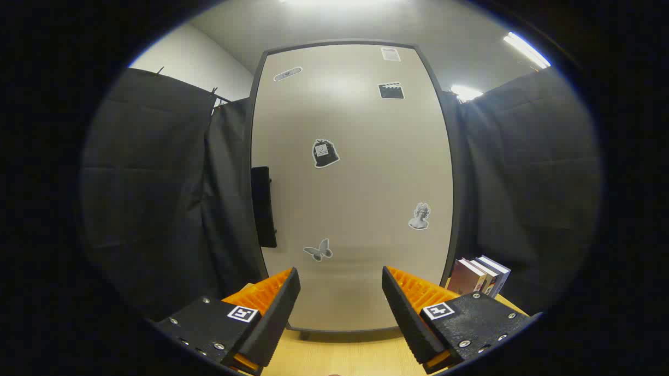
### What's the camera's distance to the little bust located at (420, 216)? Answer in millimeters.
Approximately 274 millimeters

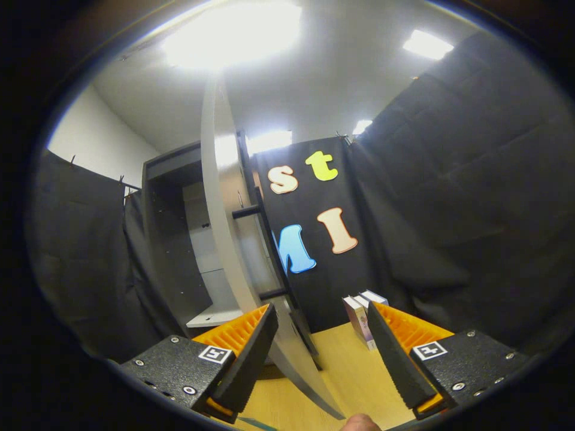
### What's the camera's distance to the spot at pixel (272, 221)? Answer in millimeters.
Approximately 1071 millimeters

